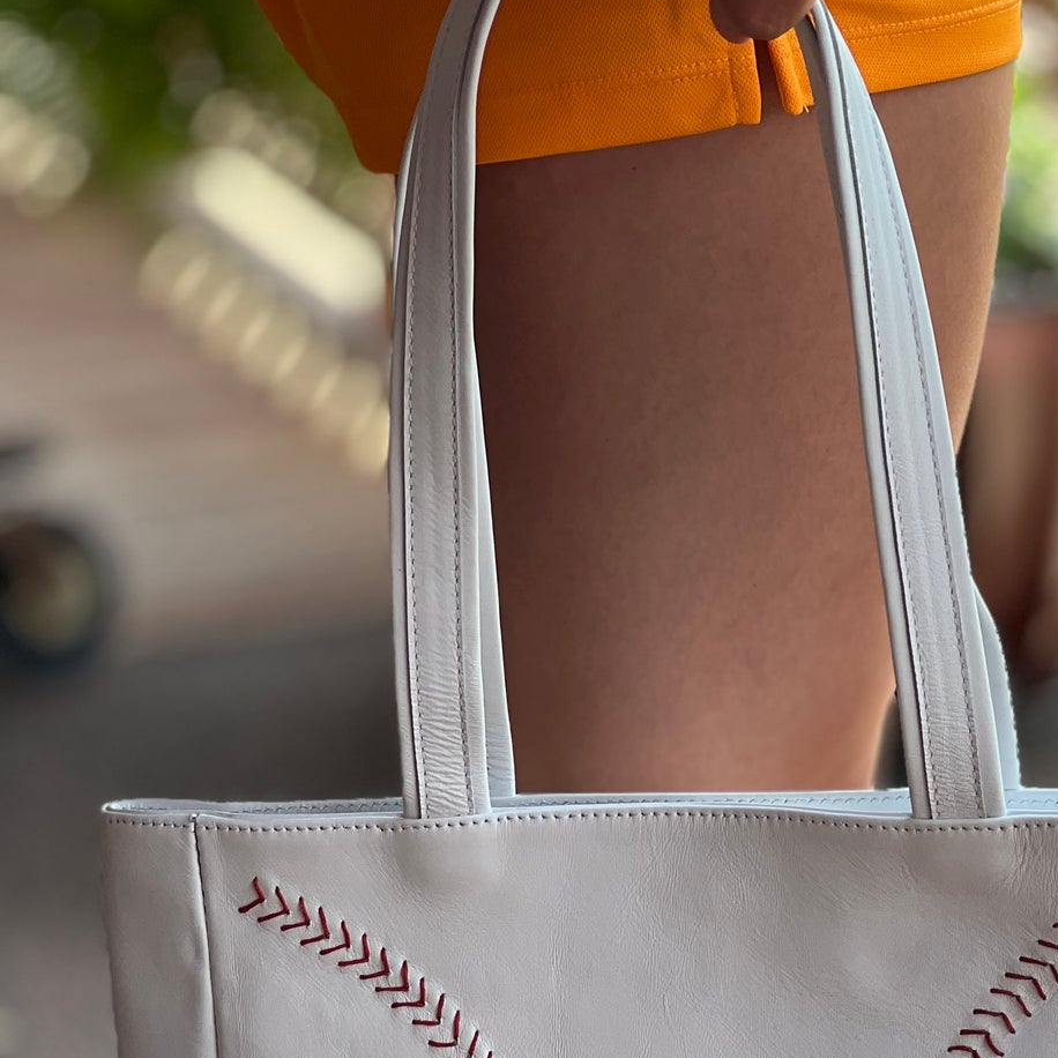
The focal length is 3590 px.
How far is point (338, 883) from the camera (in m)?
0.932
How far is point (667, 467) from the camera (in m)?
0.991
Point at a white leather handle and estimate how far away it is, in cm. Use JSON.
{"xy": [456, 447], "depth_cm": 92.6}
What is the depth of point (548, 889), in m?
0.927
